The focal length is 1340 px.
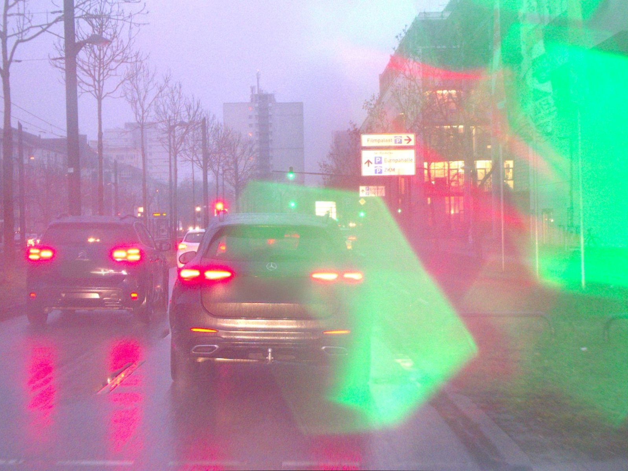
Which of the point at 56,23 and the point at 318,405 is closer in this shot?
the point at 318,405

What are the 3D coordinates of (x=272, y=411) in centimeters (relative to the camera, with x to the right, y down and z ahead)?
(-35, 148, 1144)

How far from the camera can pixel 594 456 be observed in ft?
28.6

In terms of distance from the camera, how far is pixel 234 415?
450 inches

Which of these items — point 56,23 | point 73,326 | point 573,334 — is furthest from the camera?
point 56,23

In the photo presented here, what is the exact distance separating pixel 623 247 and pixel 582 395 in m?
48.7

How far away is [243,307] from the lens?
11541mm

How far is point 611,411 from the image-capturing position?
34.4ft

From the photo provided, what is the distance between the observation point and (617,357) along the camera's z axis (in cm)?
1410

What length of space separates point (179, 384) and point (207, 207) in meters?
1.52

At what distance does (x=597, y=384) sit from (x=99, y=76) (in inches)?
1241

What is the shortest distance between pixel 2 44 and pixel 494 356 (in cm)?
1704

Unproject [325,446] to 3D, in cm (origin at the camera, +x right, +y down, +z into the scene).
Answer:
(10, 178, 1144)

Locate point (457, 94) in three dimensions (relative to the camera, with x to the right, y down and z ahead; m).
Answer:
(5.21, -5.07, 48.80)

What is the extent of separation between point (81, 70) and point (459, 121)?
1810cm

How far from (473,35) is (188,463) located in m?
38.7

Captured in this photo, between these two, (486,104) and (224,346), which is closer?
(224,346)

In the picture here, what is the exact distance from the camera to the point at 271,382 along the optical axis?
11.5m

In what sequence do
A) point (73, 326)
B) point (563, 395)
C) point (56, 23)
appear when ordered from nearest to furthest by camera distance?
point (563, 395)
point (73, 326)
point (56, 23)

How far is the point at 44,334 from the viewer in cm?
1914

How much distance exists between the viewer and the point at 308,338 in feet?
37.8

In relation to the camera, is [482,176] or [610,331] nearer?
[610,331]

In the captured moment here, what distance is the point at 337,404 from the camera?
37.8ft
